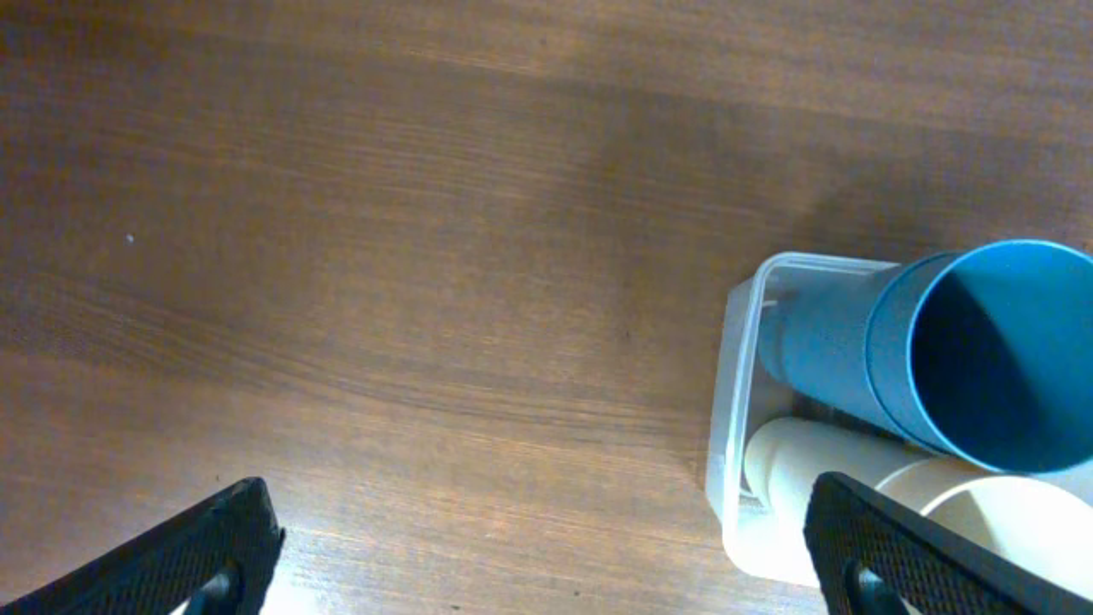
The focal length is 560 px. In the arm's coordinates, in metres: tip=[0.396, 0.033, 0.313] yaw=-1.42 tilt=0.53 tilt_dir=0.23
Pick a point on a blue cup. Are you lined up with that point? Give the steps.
Blue cup: at (940, 347)
Going straight down, the gripper lands at: (565, 386)
Gap right in the image ≈ 0.205 m
Gap up in the image ≈ 0.031 m
Image right, in the arm's axes = (cos(yaw), sin(yaw)) = (cos(-1.42), sin(-1.42)) = (0.150, -0.989)
Image up, in the arm's axes = (-sin(yaw), cos(yaw)) = (0.989, 0.150)
Move = gap right × image right + gap up × image up = 0.205 × (0.150, -0.989) + 0.031 × (0.989, 0.150) = (0.061, -0.198) m
New position = tip + move = (0.396, 0.033) + (0.061, -0.198) = (0.457, -0.165) m
Distance to move = √(0.061² + (-0.198)²) = 0.207 m
Lined up (within 0.02 m)? 0.207 ≥ 0.02, so no
